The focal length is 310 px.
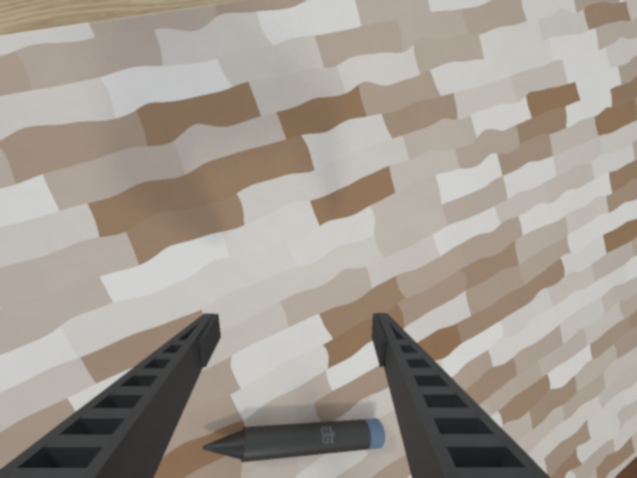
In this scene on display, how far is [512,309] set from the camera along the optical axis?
0.27 meters

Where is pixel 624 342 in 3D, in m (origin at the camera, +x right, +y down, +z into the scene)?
(0.319, 0.107, 0.324)

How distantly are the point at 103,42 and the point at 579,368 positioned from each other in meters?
0.46

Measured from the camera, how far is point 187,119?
6.95 inches

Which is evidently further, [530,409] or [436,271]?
[530,409]

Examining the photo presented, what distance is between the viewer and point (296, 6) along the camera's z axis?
0.19m

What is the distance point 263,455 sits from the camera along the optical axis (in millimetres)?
183

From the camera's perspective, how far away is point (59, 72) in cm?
15.6

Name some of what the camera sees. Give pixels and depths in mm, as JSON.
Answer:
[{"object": "marker", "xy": [300, 439], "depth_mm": 192}]

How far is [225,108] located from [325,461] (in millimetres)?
243

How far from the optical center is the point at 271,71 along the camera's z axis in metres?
0.19

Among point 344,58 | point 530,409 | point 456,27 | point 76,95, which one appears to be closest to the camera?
point 76,95

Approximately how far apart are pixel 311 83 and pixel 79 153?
0.14 metres

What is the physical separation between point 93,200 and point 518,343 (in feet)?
1.09

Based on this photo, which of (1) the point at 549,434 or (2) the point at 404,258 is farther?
(1) the point at 549,434

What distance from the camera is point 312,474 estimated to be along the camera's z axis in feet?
0.70

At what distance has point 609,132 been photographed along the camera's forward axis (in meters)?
0.30

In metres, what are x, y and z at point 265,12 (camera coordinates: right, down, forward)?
(-0.032, -0.137, 0.187)
